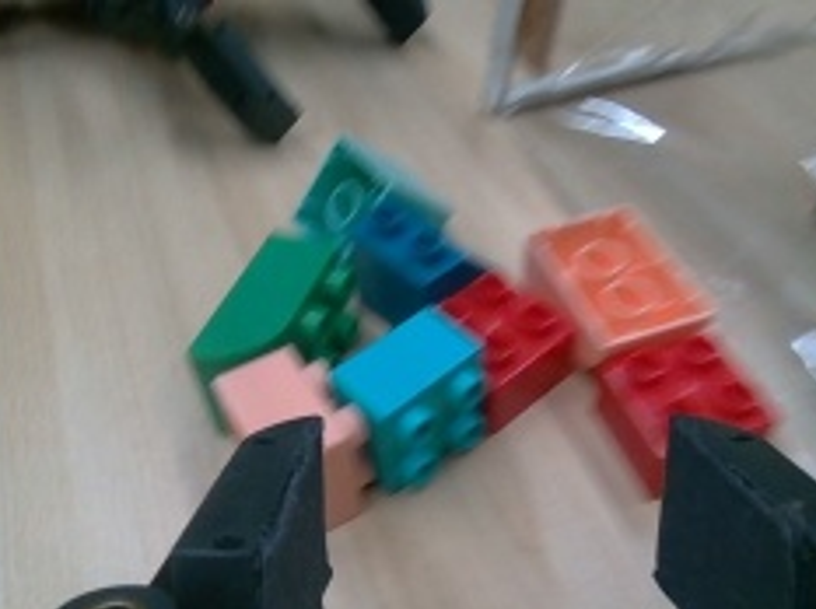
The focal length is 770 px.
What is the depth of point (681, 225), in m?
0.25
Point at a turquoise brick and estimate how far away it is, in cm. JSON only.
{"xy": [408, 379], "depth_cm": 17.3}
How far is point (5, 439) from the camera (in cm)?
20.3
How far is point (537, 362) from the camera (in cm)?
19.5
